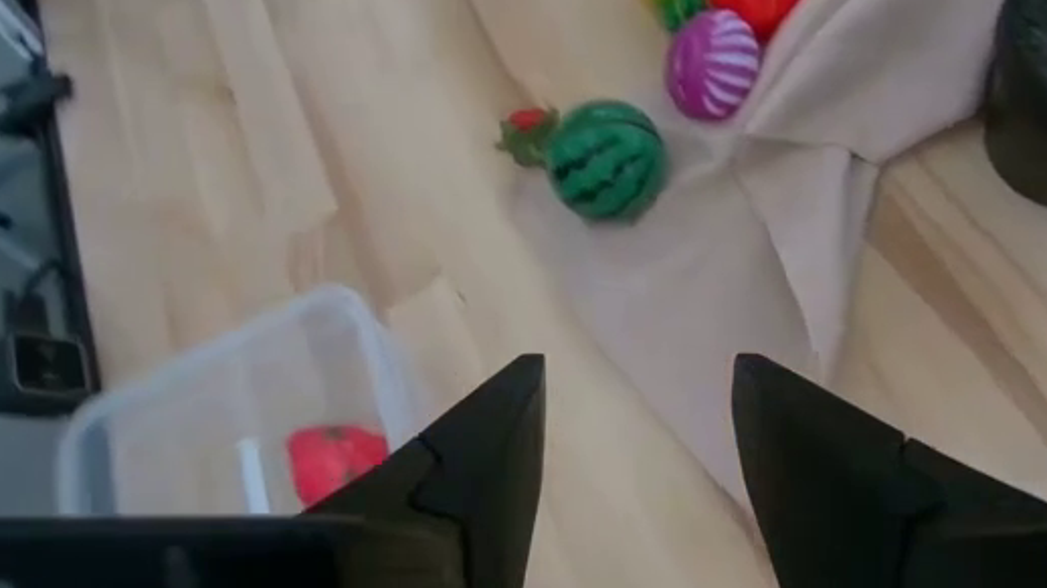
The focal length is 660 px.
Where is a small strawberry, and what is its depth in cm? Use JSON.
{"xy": [532, 122], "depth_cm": 37.2}
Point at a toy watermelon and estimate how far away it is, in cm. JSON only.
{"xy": [603, 158], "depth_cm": 32.0}
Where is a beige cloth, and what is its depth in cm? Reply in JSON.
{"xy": [706, 283], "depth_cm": 34.3}
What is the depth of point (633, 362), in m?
0.340
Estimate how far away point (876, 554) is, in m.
0.065
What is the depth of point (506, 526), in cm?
7.5
